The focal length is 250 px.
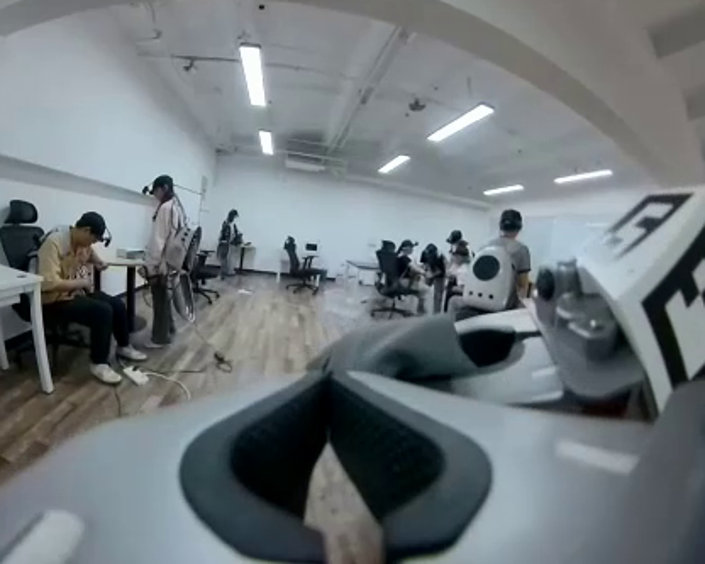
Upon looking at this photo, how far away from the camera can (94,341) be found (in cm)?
137.8

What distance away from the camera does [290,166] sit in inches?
217.41

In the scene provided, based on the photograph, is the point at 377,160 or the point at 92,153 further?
the point at 377,160

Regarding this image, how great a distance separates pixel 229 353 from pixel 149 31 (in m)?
3.684

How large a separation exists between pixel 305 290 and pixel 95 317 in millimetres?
4285

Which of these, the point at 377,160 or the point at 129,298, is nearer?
the point at 129,298

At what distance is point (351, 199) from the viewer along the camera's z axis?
19.394 feet

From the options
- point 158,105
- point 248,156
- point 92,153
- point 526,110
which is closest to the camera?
point 92,153

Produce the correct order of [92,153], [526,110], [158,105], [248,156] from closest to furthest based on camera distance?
[92,153] < [158,105] < [526,110] < [248,156]

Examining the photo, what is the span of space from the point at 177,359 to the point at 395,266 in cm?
322.0

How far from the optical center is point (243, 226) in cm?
568.6

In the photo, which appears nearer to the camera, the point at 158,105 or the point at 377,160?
the point at 158,105

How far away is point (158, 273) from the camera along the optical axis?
1.889m

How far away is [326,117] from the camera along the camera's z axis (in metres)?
4.423

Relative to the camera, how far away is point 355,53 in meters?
2.549

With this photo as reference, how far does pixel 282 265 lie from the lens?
596.3cm

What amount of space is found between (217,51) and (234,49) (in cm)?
23.1

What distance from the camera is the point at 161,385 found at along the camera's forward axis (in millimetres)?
1596

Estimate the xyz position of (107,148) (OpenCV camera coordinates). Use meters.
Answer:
(-2.793, -1.456, 1.905)

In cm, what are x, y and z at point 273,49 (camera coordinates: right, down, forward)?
(-96.6, -298.7, 239.8)

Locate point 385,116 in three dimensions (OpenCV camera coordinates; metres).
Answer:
(0.695, -3.137, 4.262)

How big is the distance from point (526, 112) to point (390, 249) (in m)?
3.382

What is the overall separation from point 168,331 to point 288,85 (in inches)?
154.44
